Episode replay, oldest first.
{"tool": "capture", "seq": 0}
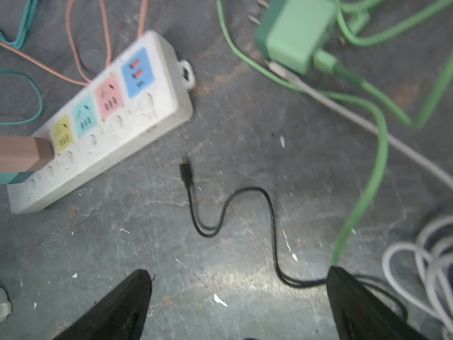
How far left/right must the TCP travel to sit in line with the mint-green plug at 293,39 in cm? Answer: 3.7 cm right
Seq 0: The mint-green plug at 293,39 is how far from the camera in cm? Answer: about 13.3 cm
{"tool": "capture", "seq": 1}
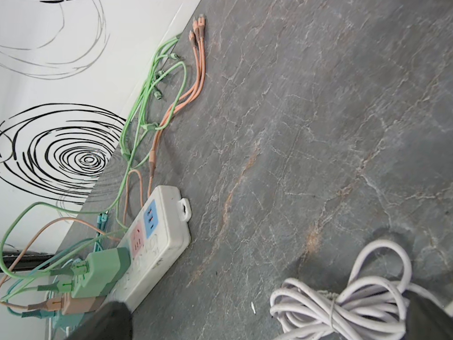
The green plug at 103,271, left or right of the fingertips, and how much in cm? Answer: 20.3 cm left
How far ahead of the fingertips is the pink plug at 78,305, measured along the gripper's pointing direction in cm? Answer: about 20.6 cm
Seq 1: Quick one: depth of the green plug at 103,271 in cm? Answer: about 36.1 cm
